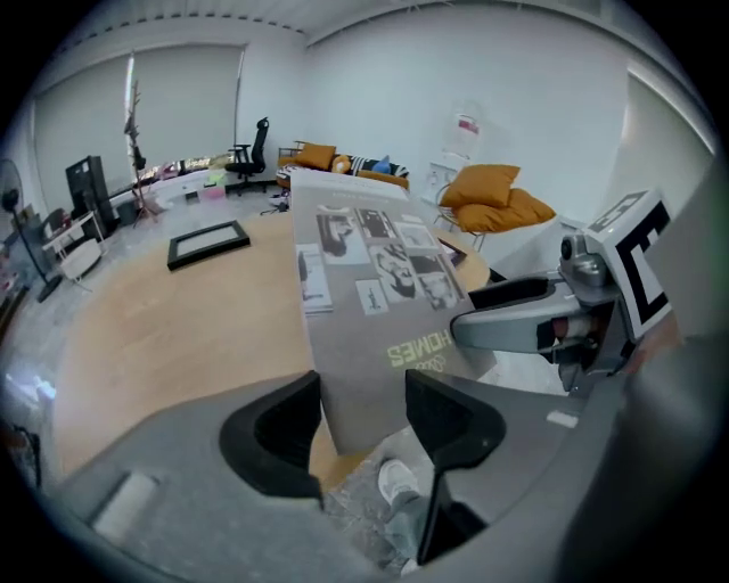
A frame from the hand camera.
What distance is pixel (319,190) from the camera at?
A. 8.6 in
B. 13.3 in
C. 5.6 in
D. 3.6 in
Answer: C. 5.6 in
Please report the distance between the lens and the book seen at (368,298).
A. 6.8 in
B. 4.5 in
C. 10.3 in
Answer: B. 4.5 in
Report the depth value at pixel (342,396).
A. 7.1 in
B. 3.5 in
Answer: B. 3.5 in
